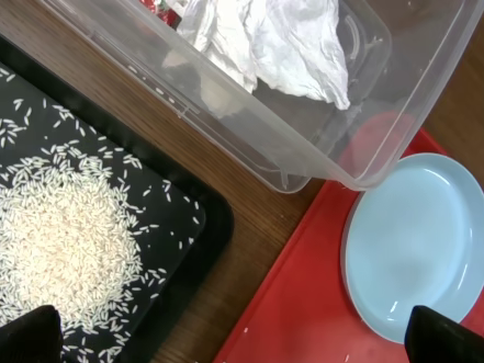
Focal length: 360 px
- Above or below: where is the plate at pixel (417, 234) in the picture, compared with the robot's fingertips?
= above
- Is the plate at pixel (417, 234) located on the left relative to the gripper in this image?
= no
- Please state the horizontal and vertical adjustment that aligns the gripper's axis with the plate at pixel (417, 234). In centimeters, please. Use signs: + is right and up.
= [18.4, -11.8]
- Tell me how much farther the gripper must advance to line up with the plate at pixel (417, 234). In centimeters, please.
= 23.7
